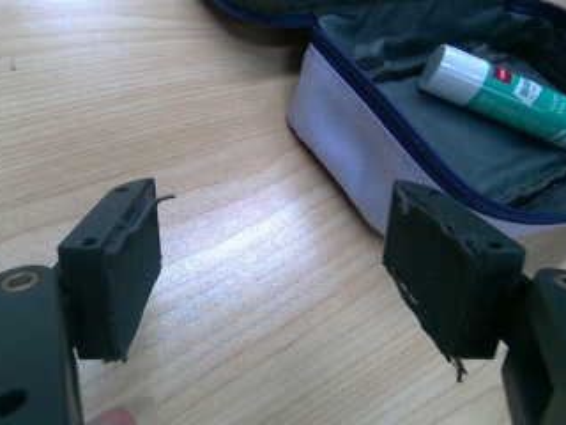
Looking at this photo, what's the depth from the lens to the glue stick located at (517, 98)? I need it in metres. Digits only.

0.215

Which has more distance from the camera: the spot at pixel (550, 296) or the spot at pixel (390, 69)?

spot at pixel (390, 69)

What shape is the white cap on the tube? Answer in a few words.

A short, round cylinder

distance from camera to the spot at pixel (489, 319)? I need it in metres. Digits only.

0.076

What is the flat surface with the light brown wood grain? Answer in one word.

Table

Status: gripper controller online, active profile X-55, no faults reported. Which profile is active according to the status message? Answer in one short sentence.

The active profile is X-55.

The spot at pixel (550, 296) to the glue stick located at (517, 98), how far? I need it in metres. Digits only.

0.185

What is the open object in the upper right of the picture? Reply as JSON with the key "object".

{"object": "zippered pouch"}

